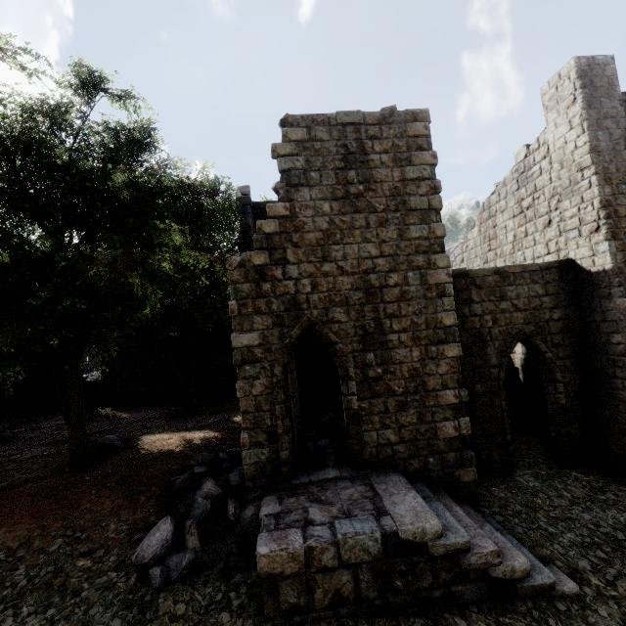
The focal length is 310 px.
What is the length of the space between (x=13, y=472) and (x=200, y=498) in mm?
7053

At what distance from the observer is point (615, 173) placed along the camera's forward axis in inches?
362

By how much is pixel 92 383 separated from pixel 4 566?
15850mm

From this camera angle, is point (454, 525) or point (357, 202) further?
point (357, 202)

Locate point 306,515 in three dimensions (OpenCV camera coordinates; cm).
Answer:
(-13, 425, 655)

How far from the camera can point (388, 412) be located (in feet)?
27.2

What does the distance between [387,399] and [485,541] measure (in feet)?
11.1

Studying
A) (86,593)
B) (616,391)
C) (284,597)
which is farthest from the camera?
(616,391)

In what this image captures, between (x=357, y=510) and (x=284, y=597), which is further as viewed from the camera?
(x=357, y=510)

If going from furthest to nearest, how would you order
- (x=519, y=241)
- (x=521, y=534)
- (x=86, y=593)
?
(x=519, y=241), (x=521, y=534), (x=86, y=593)

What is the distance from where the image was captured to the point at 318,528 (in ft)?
20.0

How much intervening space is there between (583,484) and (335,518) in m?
7.69

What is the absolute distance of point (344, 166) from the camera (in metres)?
8.59

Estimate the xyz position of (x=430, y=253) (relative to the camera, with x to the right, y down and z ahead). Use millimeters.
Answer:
(3266, -1640, 8672)

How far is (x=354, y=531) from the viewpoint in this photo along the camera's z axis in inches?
228

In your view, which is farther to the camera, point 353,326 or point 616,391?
point 616,391

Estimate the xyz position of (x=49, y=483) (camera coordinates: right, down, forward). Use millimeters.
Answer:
(-7632, 4942, 9062)

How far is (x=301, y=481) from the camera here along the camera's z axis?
25.8 ft

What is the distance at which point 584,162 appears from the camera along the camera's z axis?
30.8ft

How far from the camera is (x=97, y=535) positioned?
7.30 m

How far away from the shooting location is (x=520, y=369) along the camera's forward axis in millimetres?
13461

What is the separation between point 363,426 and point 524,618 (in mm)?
4355

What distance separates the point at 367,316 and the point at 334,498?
4426mm
